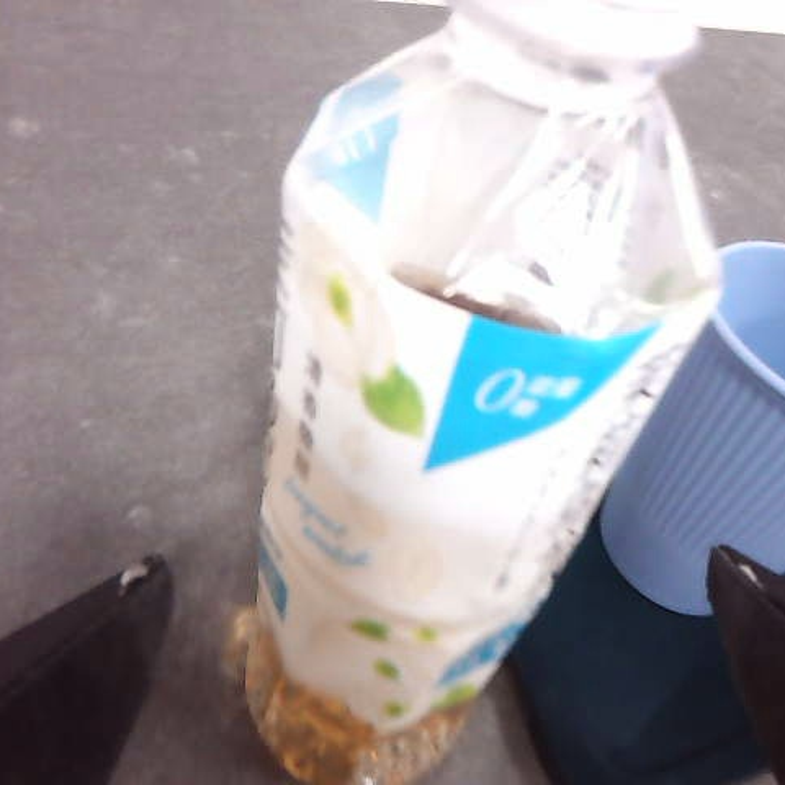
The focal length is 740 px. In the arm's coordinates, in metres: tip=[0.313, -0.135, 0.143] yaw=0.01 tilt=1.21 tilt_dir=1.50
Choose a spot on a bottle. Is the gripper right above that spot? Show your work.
Bottle: pixel (447, 411)
Going straight down, the gripper lands at: (448, 571)
Error right in the picture ≈ -0.007 m
Error up in the picture ≈ -0.001 m
Picture right, in the arm's axes = (cos(yaw), sin(yaw)) = (cos(0.01), sin(0.01)) = (1.000, 0.010)
Picture up, in the arm's axes = (-sin(yaw), cos(yaw)) = (-0.010, 1.000)
Move = error right * picture right + error up * picture up = -0.007 * (1.000, 0.010) + (-0.001) * (-0.010, 1.000) = (-0.007, -0.001) m
New position = tip + move = (0.313, -0.135) + (-0.007, -0.001) = (0.306, -0.136) m
Length of the move = sqrt((-0.007)^2 + (-0.001)^2) = 0.007 m
Lined up (within 0.02 m)? 0.007 < 0.02, so yes
